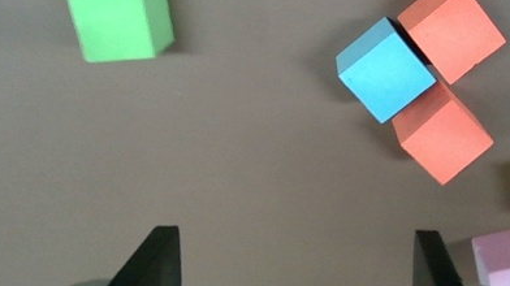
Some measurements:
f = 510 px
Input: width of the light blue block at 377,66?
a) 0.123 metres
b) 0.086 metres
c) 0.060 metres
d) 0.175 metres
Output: c) 0.060 metres
